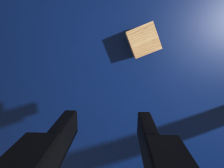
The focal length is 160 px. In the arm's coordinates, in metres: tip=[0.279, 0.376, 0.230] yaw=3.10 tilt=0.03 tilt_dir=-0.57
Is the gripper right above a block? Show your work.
Block: at (143, 40)
Spot straight below the gripper: (116, 78)
Offset right in the image ≈ 0.050 m
Offset up in the image ≈ 0.081 m
Image right, in the arm's axes = (cos(yaw), sin(yaw)) = (cos(3.10), sin(3.10)) = (-0.999, 0.042)
Image up, in the arm's axes = (-sin(yaw), cos(yaw)) = (-0.042, -0.999)
Move = offset right × image right + offset up × image up = 0.050 × (-0.999, 0.042) + 0.081 × (-0.042, -0.999) = (-0.053, -0.079) m
New position = tip + move = (0.279, 0.376) + (-0.053, -0.079) = (0.226, 0.297) m
Distance to move = √((-0.053)² + (-0.079)²) = 0.095 m
Lined up (within 0.02 m)? 0.095 ≥ 0.02, so no
